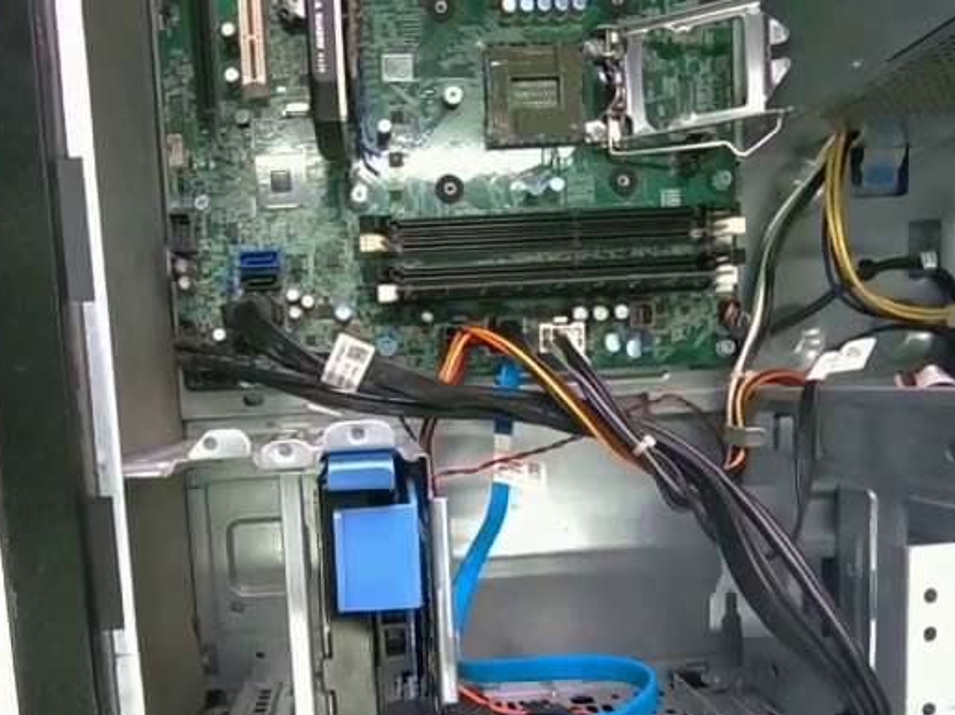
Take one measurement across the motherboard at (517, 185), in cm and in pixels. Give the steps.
Real size ≈ 24.4 cm
Edges: (167, 185), (735, 185)
Apparent size = 735 − 167 = 568 px
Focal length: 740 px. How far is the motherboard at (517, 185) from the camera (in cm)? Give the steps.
Depth = focal length × real size / apparent size = 740 × 24.4 / 568 = 31.8 cm
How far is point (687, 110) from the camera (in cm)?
31.3
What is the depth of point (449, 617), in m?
0.198
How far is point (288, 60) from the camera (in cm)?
30.6
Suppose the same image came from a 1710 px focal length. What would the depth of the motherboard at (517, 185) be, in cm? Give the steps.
Depth = focal length × real size / apparent size = 1710 × 24.4 / 568 = 73.5 cm
